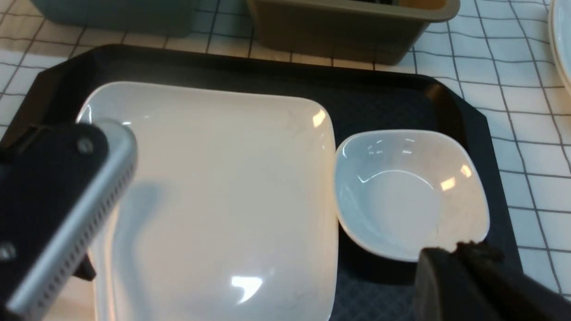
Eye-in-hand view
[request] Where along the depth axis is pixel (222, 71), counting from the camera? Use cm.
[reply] 46.9
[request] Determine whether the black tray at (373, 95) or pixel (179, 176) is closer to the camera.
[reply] pixel (179, 176)
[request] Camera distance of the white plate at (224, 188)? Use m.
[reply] 0.383
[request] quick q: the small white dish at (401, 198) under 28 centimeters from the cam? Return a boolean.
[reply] False
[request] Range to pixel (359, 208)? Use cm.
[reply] 36.4
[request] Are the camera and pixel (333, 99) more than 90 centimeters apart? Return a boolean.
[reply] False
